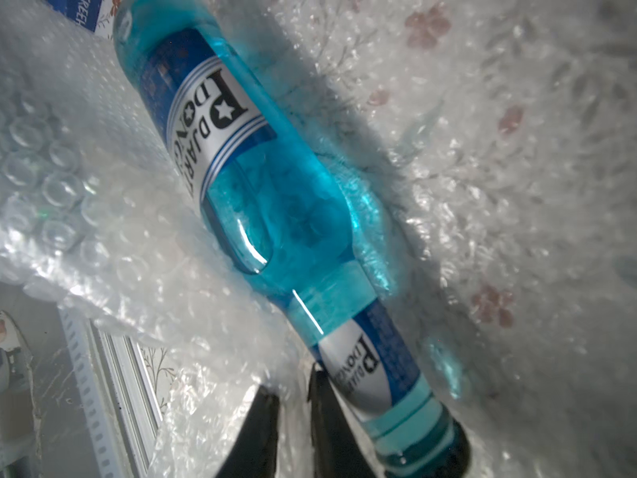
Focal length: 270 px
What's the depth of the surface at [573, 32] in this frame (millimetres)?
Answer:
It's roughly 92 millimetres from the lens.
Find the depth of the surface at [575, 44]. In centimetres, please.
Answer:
It's roughly 9.2 centimetres from the lens.
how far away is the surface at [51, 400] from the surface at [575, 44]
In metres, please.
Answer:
approx 0.503 metres
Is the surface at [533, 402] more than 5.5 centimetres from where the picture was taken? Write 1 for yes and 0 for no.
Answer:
1
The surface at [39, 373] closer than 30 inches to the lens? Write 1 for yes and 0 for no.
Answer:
1
